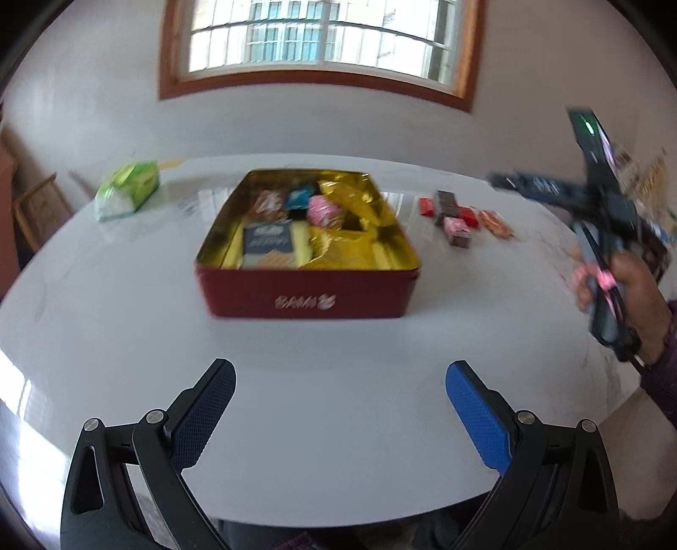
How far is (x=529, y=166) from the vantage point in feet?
3.977

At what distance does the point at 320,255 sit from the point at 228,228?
0.114 meters

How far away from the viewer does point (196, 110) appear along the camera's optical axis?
85.2 centimetres

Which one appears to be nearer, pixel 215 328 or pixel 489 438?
pixel 489 438

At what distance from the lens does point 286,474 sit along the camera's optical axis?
0.402ft

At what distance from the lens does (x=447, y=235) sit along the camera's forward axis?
336 mm

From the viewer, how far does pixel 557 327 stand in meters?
0.232

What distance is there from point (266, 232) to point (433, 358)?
206mm

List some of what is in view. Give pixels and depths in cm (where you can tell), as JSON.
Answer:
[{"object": "wooden chair", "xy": [34, 204]}, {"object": "green tissue pack", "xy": [127, 191], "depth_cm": 31.0}, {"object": "red tin", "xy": [309, 292], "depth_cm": 19.4}, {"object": "white round table", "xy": [339, 347], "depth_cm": 19.7}]

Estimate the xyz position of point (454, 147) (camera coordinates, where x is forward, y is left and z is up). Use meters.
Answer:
(1.135, -0.604, 0.733)

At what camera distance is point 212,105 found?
855mm

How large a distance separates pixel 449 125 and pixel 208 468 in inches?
57.66

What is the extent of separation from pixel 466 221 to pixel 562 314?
0.215 m

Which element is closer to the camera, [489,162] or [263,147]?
[263,147]

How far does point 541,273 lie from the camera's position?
0.316 m

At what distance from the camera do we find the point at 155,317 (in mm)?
193

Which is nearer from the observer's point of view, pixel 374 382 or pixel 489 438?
pixel 489 438

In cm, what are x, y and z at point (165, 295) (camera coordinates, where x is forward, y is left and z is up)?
(21.4, 17.1, -0.9)
